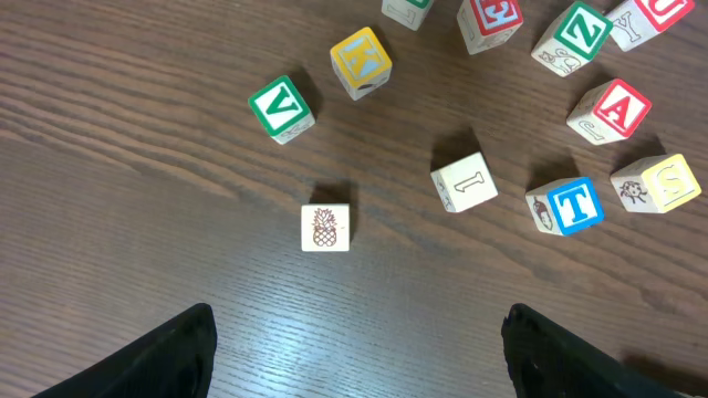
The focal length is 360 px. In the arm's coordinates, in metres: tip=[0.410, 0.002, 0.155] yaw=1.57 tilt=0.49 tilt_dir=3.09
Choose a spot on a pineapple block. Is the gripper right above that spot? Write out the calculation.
Pineapple block: at (325, 217)
Spot straight below the gripper: (349, 253)
Error right in the image ≈ -0.016 m
Error up in the image ≈ 0.027 m
Image right, in the arm's axes = (cos(yaw), sin(yaw)) = (cos(1.57), sin(1.57)) = (0.001, 1.000)
Image up, in the arm's axes = (-sin(yaw), cos(yaw)) = (-1.000, 0.001)
Move = error right × image right + error up × image up = -0.016 × (0.001, 1.000) + 0.027 × (-1.000, 0.001) = (-0.027, -0.016) m
Goal = tip + move = (0.410, 0.002) + (-0.027, -0.016) = (0.383, -0.014) m
Length of the move = √((-0.027)² + (-0.016)²) = 0.031 m
Lined up (within 0.02 m)? 0.031 ≥ 0.02, so no
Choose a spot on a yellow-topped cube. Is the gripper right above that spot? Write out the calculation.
Yellow-topped cube: at (362, 64)
Spot straight below the gripper: (349, 253)
Error right in the image ≈ 0.007 m
Error up in the image ≈ 0.124 m
Image right, in the arm's axes = (cos(yaw), sin(yaw)) = (cos(1.57), sin(1.57)) = (0.001, 1.000)
Image up, in the arm's axes = (-sin(yaw), cos(yaw)) = (-1.000, 0.001)
Move = error right × image right + error up × image up = 0.007 × (0.001, 1.000) + 0.124 × (-1.000, 0.001) = (-0.124, 0.007) m
Goal = tip + move = (0.410, 0.002) + (-0.124, 0.007) = (0.286, 0.009) m
Length of the move = √((-0.124)² + 0.007²) = 0.124 m
Lined up (within 0.02 m)? 0.124 ≥ 0.02, so no
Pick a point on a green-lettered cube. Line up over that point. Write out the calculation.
Green-lettered cube: at (281, 110)
Spot straight below the gripper: (349, 253)
Error right in the image ≈ -0.044 m
Error up in the image ≈ 0.095 m
Image right, in the arm's axes = (cos(yaw), sin(yaw)) = (cos(1.57), sin(1.57)) = (0.001, 1.000)
Image up, in the arm's axes = (-sin(yaw), cos(yaw)) = (-1.000, 0.001)
Move = error right × image right + error up × image up = -0.044 × (0.001, 1.000) + 0.095 × (-1.000, 0.001) = (-0.095, -0.044) m
Goal = tip + move = (0.410, 0.002) + (-0.095, -0.044) = (0.315, -0.042) m
Length of the move = √((-0.095)² + (-0.044)²) = 0.105 m
Lined up already (within 0.02 m)? 0.105 ≥ 0.02, so no
